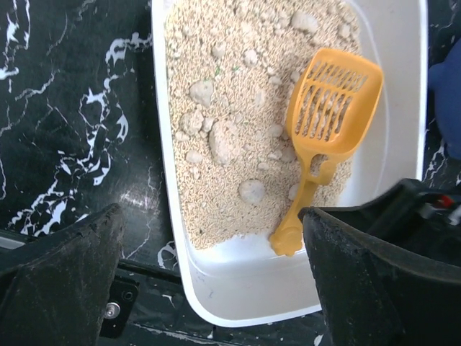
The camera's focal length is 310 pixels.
1. State the lateral offset of the yellow slotted plastic scoop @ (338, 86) with respect to the gripper tips. (in meters) Answer in a sentence.
My estimate is 0.140 m to the right.
2. Give the depth of the yellow slotted plastic scoop relative to the camera. (in meters) Answer in a sentence.
The camera is 0.353 m from the yellow slotted plastic scoop.
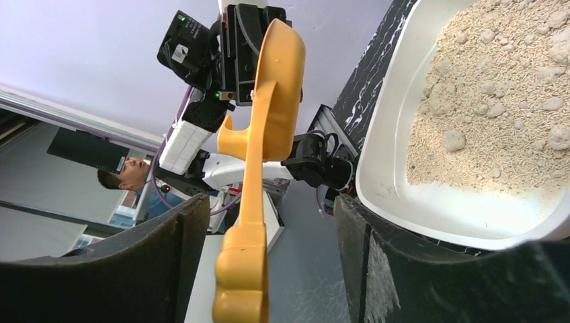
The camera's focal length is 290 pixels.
3. State the lateral offset of the white tag @ (181, 50) with respect to the gripper tips. (in meters) Answer in a sentence.
My estimate is 0.117 m to the left.
4. Give the depth of the white tag @ (181, 50) relative to the camera. (in meters) Answer in a sentence.
The camera is 0.355 m from the white tag @ (181, 50).
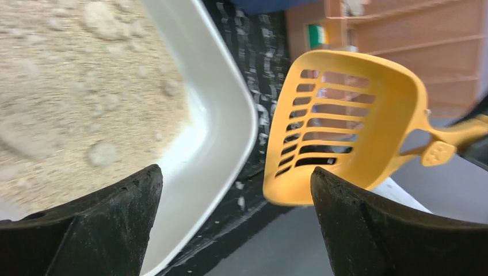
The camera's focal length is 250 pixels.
5. State the lateral offset of the yellow slotted plastic scoop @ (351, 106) with respect to the gripper tips. (in meters) Answer in a sentence.
My estimate is 0.082 m to the right.
6. Give the depth of the yellow slotted plastic scoop relative to the camera. (in meters) Answer in a sentence.
The camera is 0.178 m from the yellow slotted plastic scoop.
